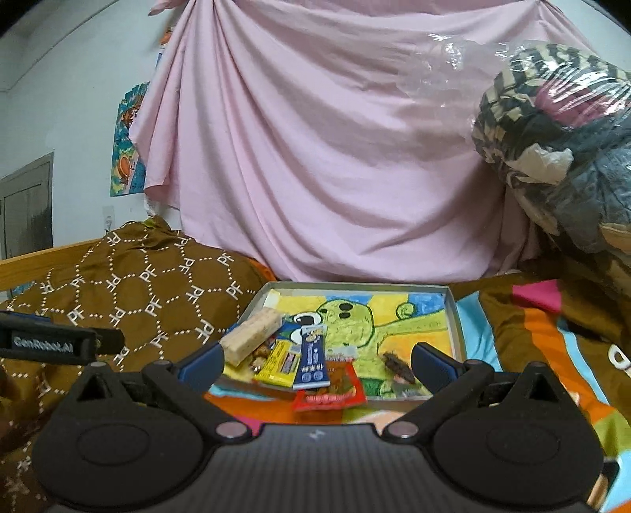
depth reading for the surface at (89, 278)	0.401 meters
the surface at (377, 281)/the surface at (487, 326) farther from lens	the surface at (377, 281)
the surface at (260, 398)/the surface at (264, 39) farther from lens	the surface at (264, 39)
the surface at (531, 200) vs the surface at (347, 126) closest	the surface at (531, 200)
